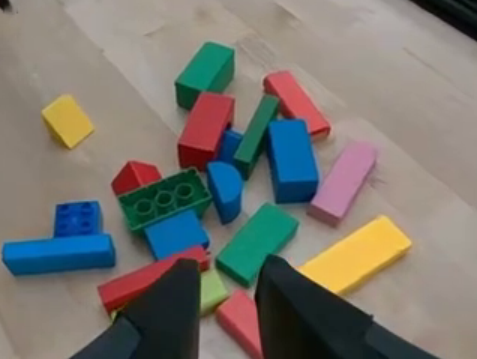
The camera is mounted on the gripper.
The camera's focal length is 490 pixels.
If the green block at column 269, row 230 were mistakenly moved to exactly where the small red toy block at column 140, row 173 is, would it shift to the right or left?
left
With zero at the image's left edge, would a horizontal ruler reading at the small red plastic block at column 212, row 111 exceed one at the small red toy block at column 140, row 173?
yes
